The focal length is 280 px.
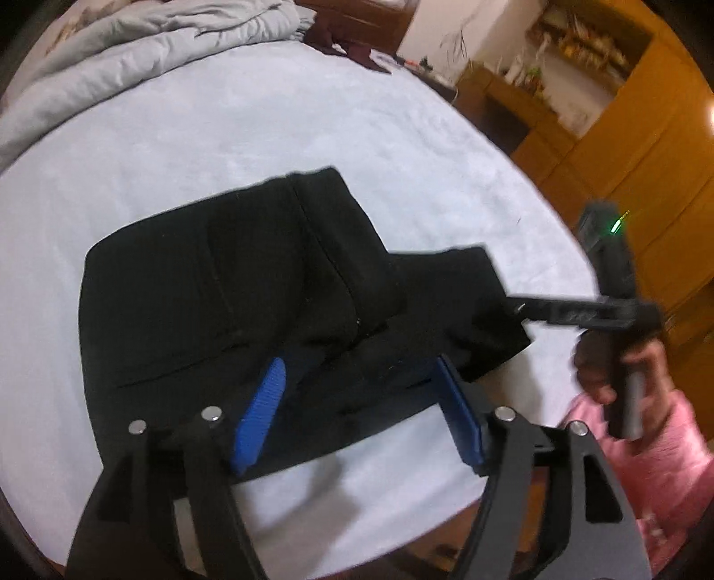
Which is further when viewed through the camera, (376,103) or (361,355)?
(376,103)

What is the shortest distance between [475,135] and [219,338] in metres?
1.01

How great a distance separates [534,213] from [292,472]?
2.385 feet

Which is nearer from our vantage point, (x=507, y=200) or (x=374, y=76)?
(x=507, y=200)

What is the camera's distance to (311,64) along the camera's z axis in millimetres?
646

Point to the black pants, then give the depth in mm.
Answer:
(232, 303), 167 mm

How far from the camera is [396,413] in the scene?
0.18 metres

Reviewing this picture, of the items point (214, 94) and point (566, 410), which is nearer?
point (566, 410)

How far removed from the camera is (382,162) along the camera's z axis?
1.301ft

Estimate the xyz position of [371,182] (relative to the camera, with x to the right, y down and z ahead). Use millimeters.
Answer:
(19, -155, 351)

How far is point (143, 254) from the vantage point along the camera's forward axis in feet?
0.52

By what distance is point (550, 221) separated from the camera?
622mm

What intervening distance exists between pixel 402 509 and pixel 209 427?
16.2 cm

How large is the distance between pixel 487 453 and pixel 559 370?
347 millimetres

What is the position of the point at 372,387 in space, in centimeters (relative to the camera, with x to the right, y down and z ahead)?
(1.1, 6.5, 18.6)

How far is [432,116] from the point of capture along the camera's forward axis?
700mm

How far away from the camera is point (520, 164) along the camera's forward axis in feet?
4.85

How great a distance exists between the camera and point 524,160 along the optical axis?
145.0cm
